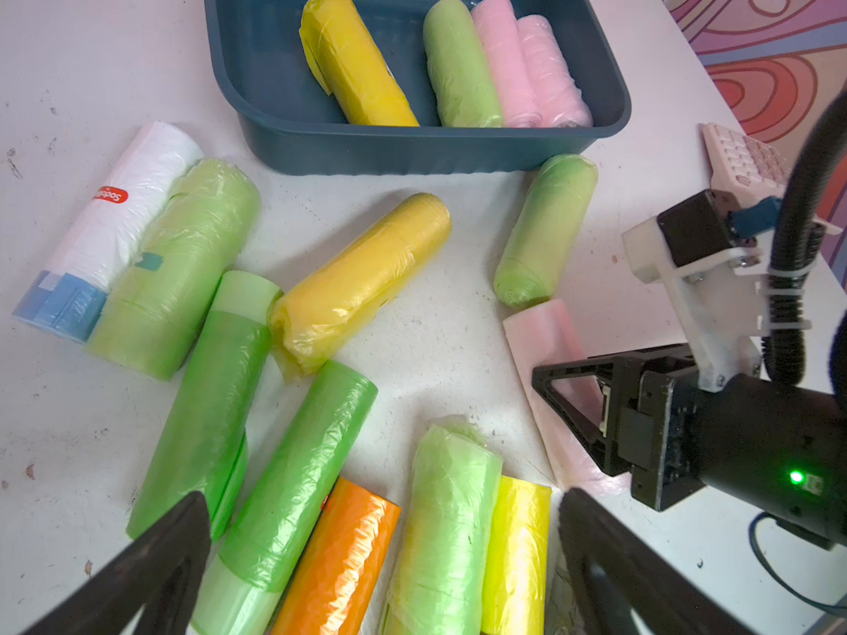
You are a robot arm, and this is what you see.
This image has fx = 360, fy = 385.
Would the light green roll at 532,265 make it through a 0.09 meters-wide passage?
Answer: yes
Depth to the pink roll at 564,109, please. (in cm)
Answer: 33.9 centimeters
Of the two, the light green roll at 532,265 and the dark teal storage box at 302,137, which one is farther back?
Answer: the light green roll
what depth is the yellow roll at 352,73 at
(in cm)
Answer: 29.3 centimeters
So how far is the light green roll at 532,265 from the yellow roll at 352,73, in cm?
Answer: 20.7 centimeters
